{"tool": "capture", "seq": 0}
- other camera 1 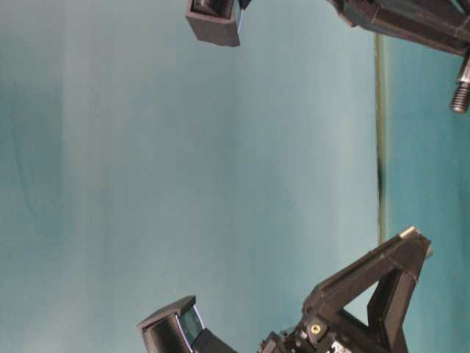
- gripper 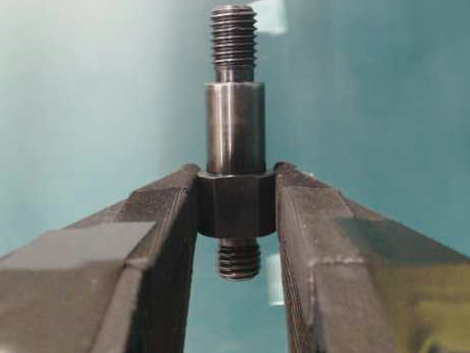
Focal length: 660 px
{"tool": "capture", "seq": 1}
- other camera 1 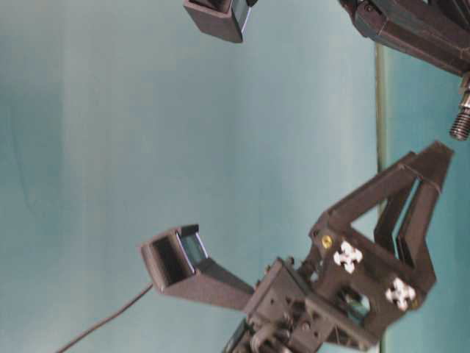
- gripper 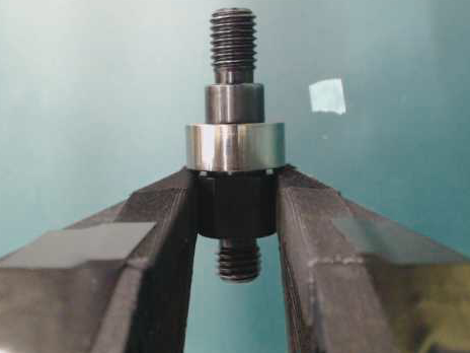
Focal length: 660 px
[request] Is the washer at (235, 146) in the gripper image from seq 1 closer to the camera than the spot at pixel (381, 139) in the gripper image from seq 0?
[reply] yes
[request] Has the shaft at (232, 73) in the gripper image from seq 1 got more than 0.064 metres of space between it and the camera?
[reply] yes
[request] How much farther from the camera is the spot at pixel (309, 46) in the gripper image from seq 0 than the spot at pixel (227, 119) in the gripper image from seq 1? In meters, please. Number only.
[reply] 0.079
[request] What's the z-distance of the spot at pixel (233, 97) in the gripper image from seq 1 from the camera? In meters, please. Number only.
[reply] 0.147
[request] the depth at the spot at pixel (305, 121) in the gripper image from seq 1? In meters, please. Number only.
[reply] 0.229
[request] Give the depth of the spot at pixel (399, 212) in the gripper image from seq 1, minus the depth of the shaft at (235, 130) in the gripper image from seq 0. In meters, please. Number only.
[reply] 0.068
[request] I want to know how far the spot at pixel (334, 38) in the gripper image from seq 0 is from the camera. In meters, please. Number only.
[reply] 0.227
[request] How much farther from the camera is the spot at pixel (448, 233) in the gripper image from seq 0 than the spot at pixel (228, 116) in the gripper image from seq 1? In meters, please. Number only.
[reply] 0.066
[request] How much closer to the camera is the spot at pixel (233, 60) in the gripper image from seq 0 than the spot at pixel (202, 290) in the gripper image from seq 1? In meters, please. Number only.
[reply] 0.070
